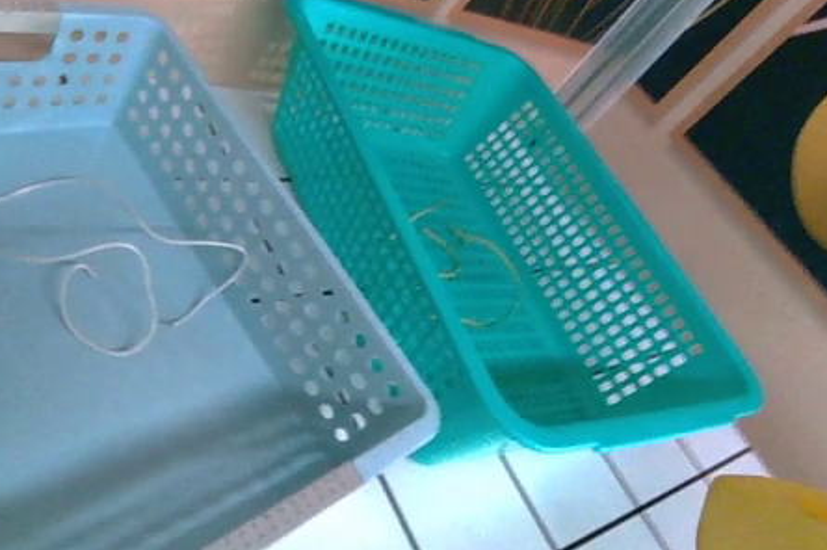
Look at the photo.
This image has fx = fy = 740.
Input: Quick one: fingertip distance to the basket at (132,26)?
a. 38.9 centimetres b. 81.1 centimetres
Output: a.
